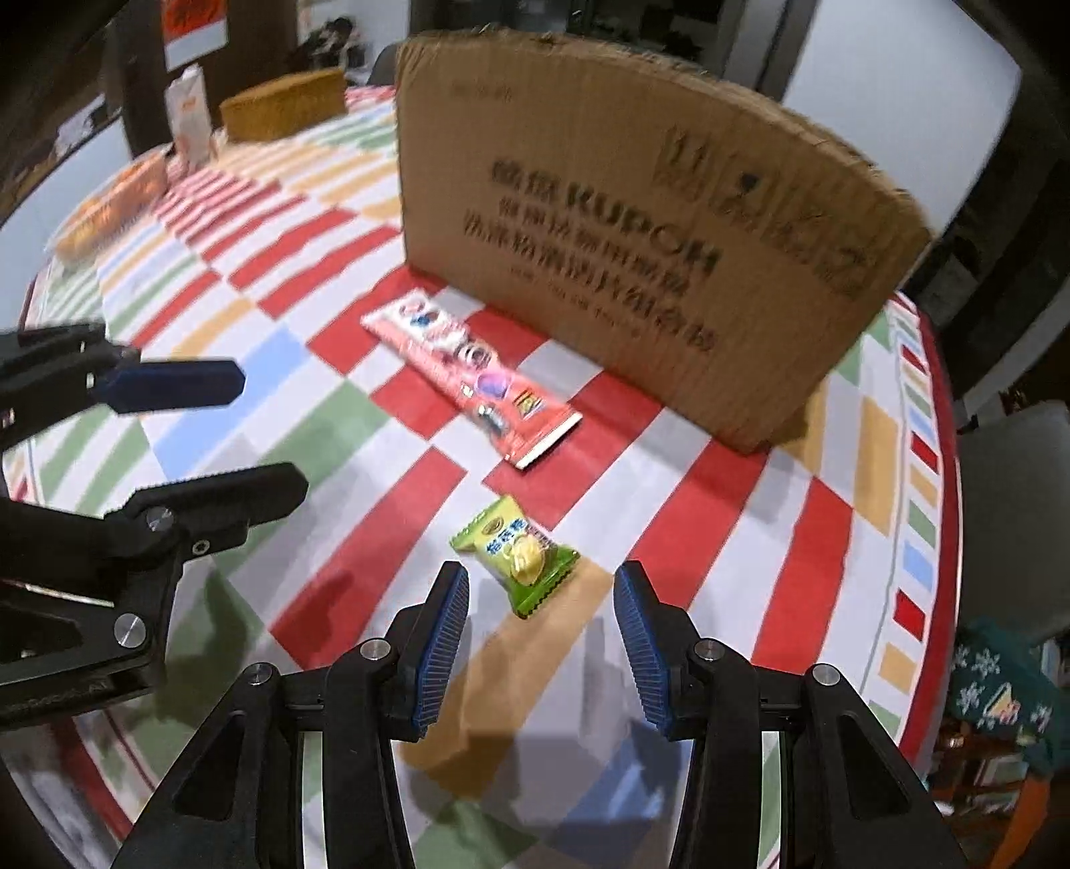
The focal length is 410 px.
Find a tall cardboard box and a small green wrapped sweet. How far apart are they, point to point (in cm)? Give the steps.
Tall cardboard box: pixel (643, 248), depth ≈ 14.3 cm
Small green wrapped sweet: pixel (519, 555), depth ≈ 14.9 cm
Offset in the image plane ≈ 12.8 cm
Depth offset = 14.9 - 14.3 = 0.6 cm
Distance = √(offset in the image plane² + depth offset²) = √(12.8² + 0.6²) = 12.8 cm
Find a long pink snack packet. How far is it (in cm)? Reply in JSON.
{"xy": [472, 375], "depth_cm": 19.1}
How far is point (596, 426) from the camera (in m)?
0.20
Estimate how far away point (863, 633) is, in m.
0.16
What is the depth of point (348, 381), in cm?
19.5
